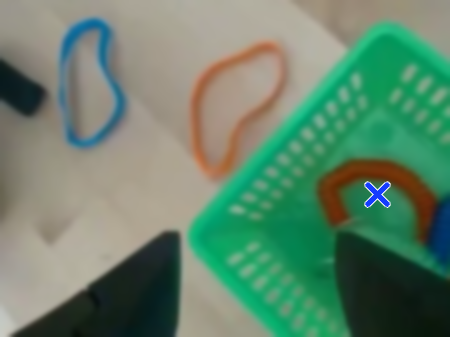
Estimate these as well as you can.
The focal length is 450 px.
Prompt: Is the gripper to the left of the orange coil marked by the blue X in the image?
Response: yes

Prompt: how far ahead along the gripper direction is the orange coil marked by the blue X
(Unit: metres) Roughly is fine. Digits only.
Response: 0.10

